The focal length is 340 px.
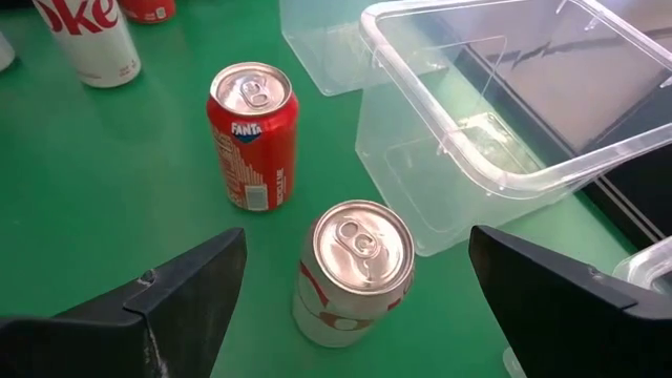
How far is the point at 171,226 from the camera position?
0.299 metres

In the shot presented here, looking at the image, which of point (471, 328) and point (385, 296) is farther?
point (471, 328)

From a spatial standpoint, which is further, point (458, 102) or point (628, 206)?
point (458, 102)

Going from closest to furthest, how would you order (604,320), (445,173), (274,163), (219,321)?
(604,320) < (219,321) < (445,173) < (274,163)

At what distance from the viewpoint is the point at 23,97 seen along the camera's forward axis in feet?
1.163

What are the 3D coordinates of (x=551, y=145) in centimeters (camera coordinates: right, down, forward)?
(26.1, -5.3, 41.0)

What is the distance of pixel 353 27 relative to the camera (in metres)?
0.350

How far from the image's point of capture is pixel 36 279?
0.851 feet

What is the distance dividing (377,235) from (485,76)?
37.9 cm

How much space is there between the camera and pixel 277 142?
0.799ft

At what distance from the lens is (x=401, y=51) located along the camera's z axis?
0.305 m

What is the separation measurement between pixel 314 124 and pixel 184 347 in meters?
0.337

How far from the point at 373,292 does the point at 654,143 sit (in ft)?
0.714

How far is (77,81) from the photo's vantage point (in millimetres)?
378

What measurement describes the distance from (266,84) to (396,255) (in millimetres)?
147

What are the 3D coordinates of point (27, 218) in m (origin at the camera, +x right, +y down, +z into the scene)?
(-0.260, 0.025, 0.284)

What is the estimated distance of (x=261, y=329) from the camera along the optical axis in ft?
0.867
